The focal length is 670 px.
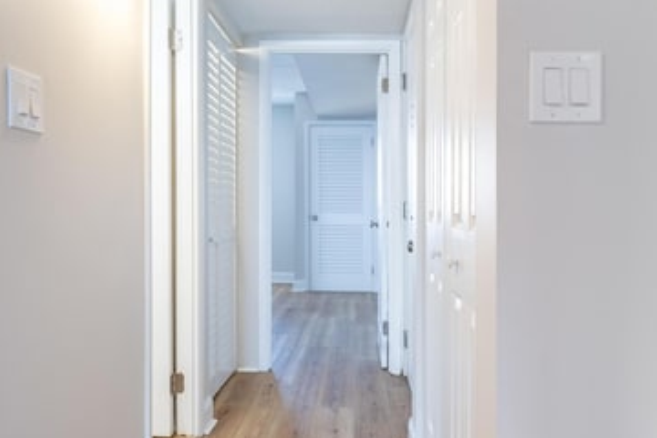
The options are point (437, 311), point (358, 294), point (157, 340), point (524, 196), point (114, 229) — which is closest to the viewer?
point (524, 196)

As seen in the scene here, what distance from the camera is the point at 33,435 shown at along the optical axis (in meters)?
1.38

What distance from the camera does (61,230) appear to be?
1.54 m

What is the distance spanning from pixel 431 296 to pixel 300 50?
229 centimetres

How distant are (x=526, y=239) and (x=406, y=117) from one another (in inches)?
114

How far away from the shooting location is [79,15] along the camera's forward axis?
5.40ft

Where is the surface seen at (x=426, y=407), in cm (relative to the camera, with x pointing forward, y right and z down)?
(270, 37, 74)

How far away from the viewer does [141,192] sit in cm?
220

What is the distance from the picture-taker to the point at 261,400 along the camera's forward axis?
12.1ft

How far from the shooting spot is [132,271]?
2104 mm

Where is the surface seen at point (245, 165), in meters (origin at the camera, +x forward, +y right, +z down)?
(4.22, -0.53, -0.34)

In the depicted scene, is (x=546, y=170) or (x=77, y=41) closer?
(x=546, y=170)

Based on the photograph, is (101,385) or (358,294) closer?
(101,385)

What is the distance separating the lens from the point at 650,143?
1.23 m

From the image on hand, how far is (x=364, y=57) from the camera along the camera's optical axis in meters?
5.17

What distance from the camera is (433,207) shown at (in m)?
2.47

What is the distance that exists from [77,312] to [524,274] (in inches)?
41.9

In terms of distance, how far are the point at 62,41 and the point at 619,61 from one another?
1.17m

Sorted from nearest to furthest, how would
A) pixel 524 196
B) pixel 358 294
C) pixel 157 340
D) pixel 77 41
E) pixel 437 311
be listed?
pixel 524 196, pixel 77 41, pixel 437 311, pixel 157 340, pixel 358 294

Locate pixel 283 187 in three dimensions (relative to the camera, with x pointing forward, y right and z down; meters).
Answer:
(9.04, -0.61, -0.43)

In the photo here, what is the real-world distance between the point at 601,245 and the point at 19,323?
111cm

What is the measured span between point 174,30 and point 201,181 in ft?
2.33
